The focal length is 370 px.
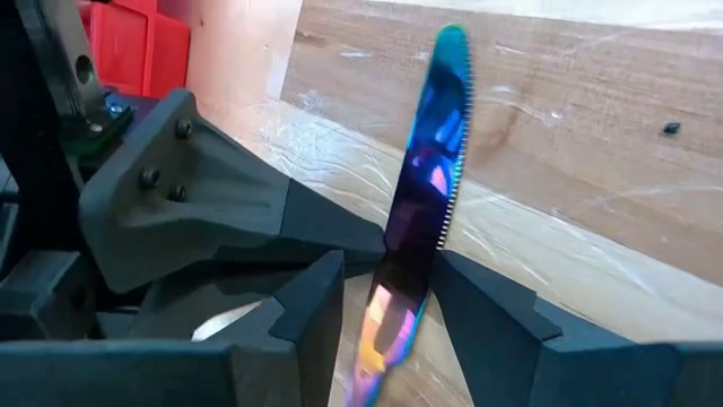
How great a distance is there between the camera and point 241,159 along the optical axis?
12.9cm

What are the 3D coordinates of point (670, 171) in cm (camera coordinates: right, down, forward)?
(6.6, -0.7, 7.7)

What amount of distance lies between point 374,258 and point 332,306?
0.146 feet

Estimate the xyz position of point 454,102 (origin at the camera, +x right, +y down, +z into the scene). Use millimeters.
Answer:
(28, -31, 109)

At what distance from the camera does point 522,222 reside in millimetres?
97

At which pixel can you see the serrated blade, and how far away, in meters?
[435, 148], 0.113 meters

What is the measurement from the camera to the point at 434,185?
11.4 cm

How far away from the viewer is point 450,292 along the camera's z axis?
0.096 metres

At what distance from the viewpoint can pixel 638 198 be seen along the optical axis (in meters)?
0.081

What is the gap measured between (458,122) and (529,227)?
0.119 feet

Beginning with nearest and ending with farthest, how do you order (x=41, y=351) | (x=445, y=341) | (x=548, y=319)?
(x=41, y=351) < (x=548, y=319) < (x=445, y=341)

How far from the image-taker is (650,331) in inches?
3.14

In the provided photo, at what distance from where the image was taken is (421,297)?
0.383 feet

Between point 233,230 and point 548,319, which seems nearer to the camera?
point 548,319

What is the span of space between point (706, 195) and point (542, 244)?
3.3cm

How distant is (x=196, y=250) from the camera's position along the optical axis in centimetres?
11.8

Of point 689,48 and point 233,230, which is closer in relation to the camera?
point 689,48

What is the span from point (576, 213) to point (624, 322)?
27 millimetres
